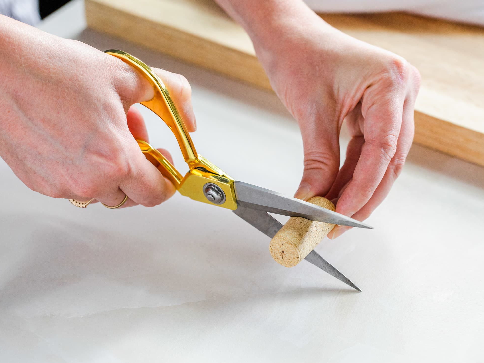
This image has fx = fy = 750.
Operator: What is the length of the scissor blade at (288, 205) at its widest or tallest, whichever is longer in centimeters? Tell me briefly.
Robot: My estimate is 7.9 centimetres.
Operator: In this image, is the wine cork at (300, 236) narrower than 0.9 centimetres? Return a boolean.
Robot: False
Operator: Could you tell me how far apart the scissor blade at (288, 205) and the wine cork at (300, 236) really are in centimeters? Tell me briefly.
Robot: Estimated: 2.1 centimetres.
